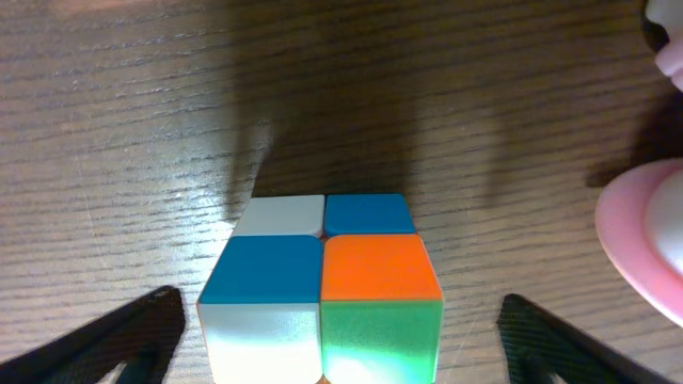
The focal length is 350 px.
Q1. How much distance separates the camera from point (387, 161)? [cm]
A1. 10.8 cm.

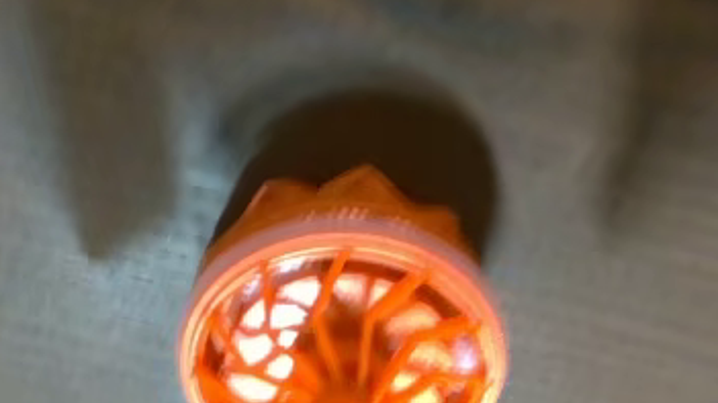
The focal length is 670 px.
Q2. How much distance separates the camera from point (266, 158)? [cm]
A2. 11.1 cm.

